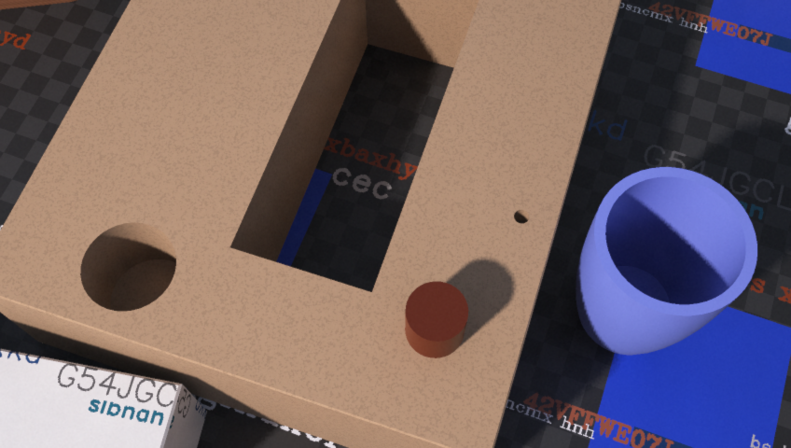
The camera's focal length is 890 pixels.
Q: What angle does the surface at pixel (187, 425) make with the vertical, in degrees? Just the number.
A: 0
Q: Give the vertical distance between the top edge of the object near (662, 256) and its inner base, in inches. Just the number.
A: 2.4
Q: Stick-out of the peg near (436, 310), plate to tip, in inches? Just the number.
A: 0.7
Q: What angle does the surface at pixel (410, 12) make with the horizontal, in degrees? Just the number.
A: 90
